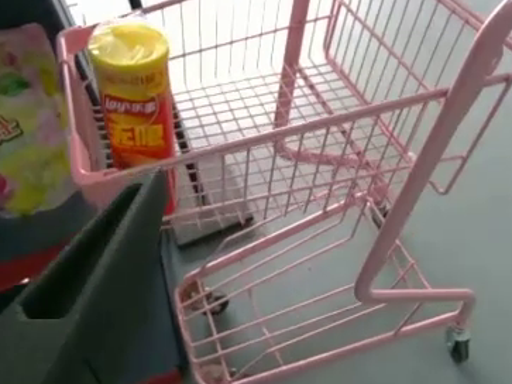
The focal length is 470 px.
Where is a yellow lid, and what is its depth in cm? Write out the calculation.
Location: (127, 45)
Edge pixels: (88, 45), (167, 45)
Apparent span = 167 - 88 = 79 px
Actual span: about 6.4 cm
Depth = focal length * actual span / apparent span = 470 * 6.4 / 79 = 38.1 cm
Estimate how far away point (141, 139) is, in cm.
44.9
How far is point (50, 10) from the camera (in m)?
0.699
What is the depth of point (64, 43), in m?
0.583
